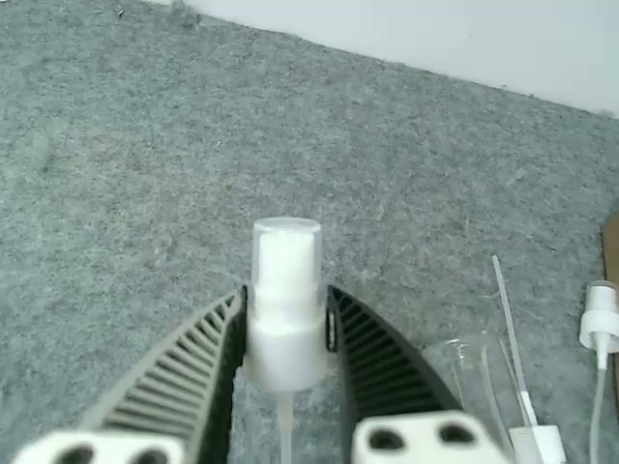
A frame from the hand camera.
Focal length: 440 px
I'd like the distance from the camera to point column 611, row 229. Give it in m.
0.316 meters.

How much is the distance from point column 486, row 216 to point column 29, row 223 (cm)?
31.0 centimeters.

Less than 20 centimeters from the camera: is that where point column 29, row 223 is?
No.

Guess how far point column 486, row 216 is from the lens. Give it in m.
0.324 meters.

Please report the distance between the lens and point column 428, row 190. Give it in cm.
33.1 centimeters.

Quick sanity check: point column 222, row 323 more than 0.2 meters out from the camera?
No.

